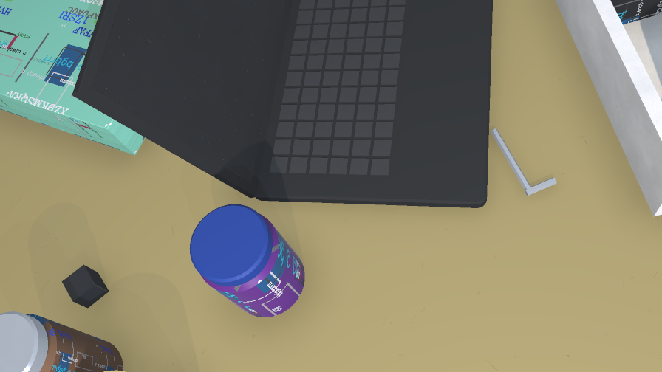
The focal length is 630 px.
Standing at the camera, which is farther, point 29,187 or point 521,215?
point 29,187

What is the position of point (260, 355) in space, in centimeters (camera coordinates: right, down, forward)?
(-5.9, 14.2, 53.0)

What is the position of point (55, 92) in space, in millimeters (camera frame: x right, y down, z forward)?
(-273, -93, 628)

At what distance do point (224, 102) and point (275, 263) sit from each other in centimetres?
17.0

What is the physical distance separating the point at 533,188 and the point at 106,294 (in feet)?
1.294

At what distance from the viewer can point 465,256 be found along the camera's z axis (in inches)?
20.78

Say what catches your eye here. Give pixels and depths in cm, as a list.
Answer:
- jar (247, 260): 45.3 cm
- cube (85, 286): 56.5 cm
- laptop (306, 94): 61.5 cm
- hex key (517, 168): 54.5 cm

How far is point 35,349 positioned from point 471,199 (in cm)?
35.3

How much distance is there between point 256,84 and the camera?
603 mm

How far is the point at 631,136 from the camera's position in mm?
512

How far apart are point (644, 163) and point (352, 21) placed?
1.000 feet

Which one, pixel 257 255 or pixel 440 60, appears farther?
pixel 440 60

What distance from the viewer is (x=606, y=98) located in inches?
21.49

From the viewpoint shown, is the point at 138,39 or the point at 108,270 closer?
the point at 138,39

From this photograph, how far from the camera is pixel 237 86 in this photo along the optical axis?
0.580 metres

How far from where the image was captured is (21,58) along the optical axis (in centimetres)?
65.9

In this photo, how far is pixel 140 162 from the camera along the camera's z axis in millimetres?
639

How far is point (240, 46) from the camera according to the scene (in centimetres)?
59.1
